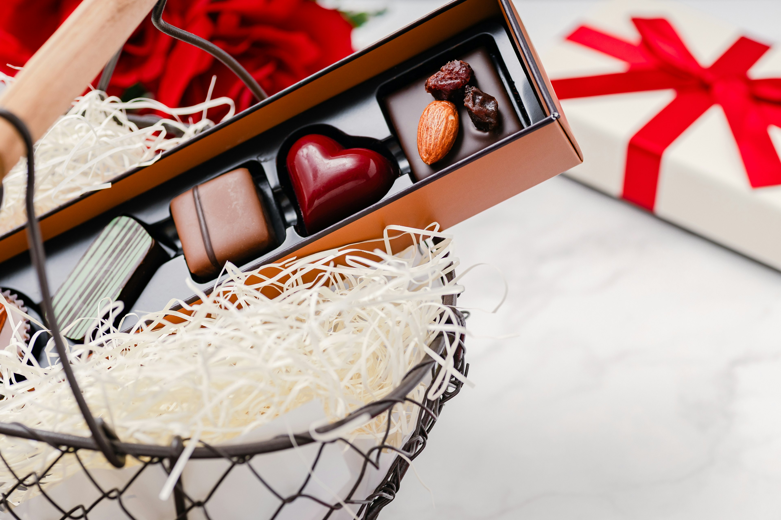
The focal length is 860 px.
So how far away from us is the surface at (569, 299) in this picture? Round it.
Around 33 cm.

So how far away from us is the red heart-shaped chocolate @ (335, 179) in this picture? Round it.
Around 27 cm.

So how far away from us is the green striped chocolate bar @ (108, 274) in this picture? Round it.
Around 28 cm.

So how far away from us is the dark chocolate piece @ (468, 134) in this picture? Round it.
Around 27 cm.

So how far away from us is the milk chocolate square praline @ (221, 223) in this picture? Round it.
Around 27 cm.

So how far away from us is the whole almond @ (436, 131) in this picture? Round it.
Around 27 cm.

